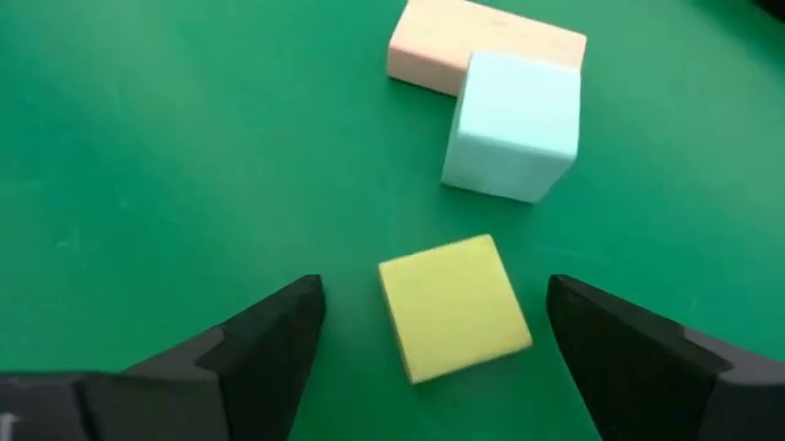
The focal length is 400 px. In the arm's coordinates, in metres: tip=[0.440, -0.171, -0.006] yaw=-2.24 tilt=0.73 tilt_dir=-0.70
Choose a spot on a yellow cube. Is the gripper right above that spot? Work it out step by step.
Yellow cube: pixel (454, 308)
Where the gripper would land: (431, 289)
Error right in the image ≈ 0.003 m
Error up in the image ≈ -0.008 m
Image right, in the arm's axes = (cos(yaw), sin(yaw)) = (cos(-2.24), sin(-2.24)) = (-0.620, -0.784)
Image up, in the arm's axes = (-sin(yaw), cos(yaw)) = (0.784, -0.620)
Move = error right × image right + error up × image up = 0.003 × (-0.620, -0.784) + (-0.008) × (0.784, -0.620) = (-0.008, 0.003) m
Target = tip + move = (0.440, -0.171) + (-0.008, 0.003) = (0.432, -0.168) m
Distance to move = √((-0.008)² + 0.003²) = 0.009 m
Lined up (within 0.02 m)? 0.009 < 0.02, so yes
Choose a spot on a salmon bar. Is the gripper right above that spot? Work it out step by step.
Salmon bar: pixel (460, 44)
Where the gripper would land: (431, 289)
Error right in the image ≈ 0.009 m
Error up in the image ≈ 0.069 m
Image right, in the arm's axes = (cos(yaw), sin(yaw)) = (cos(-2.24), sin(-2.24)) = (-0.620, -0.784)
Image up, in the arm's axes = (-sin(yaw), cos(yaw)) = (0.784, -0.620)
Move = error right × image right + error up × image up = 0.009 × (-0.620, -0.784) + 0.069 × (0.784, -0.620) = (0.049, -0.050) m
Target = tip + move = (0.440, -0.171) + (0.049, -0.050) = (0.489, -0.221) m
Distance to move = √(0.049² + (-0.050)²) = 0.070 m
Lined up (within 0.02 m)? 0.070 ≥ 0.02, so no
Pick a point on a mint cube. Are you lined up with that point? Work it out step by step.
Mint cube: pixel (513, 123)
Where the gripper would land: (431, 289)
Error right in the image ≈ 0.017 m
Error up in the image ≈ 0.033 m
Image right, in the arm's axes = (cos(yaw), sin(yaw)) = (cos(-2.24), sin(-2.24)) = (-0.620, -0.784)
Image up, in the arm's axes = (-sin(yaw), cos(yaw)) = (0.784, -0.620)
Move = error right × image right + error up × image up = 0.017 × (-0.620, -0.784) + 0.033 × (0.784, -0.620) = (0.015, -0.034) m
Target = tip + move = (0.440, -0.171) + (0.015, -0.034) = (0.455, -0.205) m
Distance to move = √(0.015² + (-0.034)²) = 0.037 m
Lined up (within 0.02 m)? 0.037 ≥ 0.02, so no
